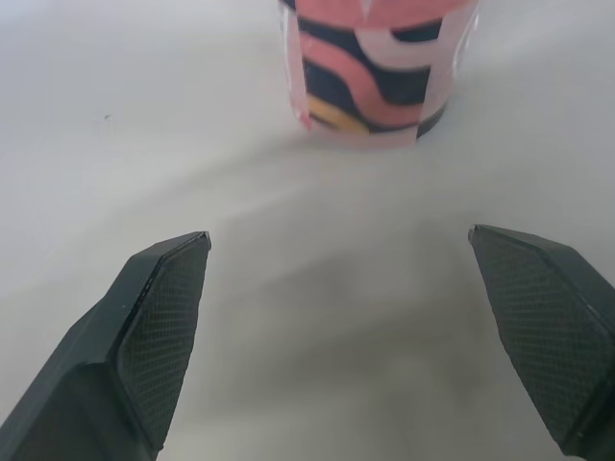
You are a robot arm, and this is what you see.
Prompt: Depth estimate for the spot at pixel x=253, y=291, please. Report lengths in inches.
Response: 4.7

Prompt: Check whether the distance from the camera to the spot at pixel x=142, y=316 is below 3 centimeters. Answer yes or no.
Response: no

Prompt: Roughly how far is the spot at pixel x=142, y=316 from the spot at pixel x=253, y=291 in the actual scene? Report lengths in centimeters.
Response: 5.8

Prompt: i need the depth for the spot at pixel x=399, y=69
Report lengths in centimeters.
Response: 11.0

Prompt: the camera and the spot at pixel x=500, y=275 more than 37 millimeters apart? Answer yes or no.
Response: yes

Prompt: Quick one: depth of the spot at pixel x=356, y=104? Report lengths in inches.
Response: 4.8

